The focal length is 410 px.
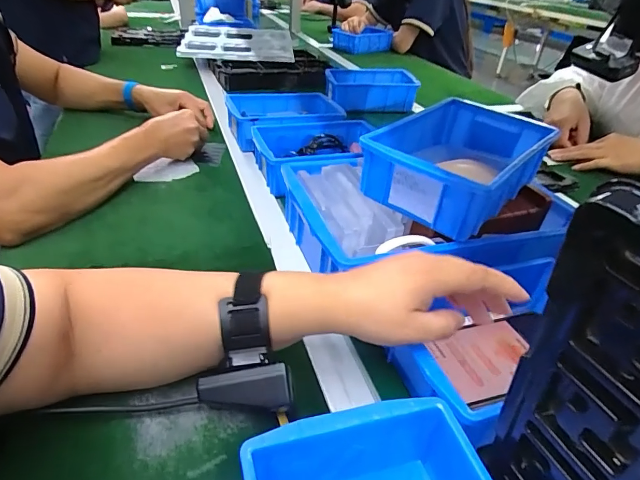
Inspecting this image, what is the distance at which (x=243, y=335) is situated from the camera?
0.959ft

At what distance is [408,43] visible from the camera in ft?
5.300

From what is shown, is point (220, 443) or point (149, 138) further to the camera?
point (149, 138)

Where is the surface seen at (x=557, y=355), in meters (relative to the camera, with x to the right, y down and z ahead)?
(0.097, 0.047, 0.174)

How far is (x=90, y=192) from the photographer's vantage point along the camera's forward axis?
509 mm

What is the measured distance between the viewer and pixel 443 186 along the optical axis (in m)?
0.362

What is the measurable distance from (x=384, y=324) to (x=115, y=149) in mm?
451

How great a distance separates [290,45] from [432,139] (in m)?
0.977

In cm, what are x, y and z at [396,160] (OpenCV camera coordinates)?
(6.9, -7.2, 38.0)

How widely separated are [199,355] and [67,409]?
9.9 centimetres

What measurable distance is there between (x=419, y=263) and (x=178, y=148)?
1.541 ft

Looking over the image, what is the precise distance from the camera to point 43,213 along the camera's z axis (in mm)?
454

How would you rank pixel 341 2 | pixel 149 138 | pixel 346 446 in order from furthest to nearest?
pixel 341 2
pixel 149 138
pixel 346 446

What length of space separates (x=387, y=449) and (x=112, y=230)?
0.413 meters

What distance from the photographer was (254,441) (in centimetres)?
23.5

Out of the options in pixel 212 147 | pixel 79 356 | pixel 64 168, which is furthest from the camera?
pixel 212 147

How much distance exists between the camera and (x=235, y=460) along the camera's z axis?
0.943 ft

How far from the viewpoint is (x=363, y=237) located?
0.444m

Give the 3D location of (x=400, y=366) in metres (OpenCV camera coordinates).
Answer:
(0.069, 0.109, 0.360)

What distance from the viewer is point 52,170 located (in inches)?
18.50

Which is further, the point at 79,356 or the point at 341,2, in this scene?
the point at 341,2

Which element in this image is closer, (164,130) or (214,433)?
(214,433)

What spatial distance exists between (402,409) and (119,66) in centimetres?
151.8
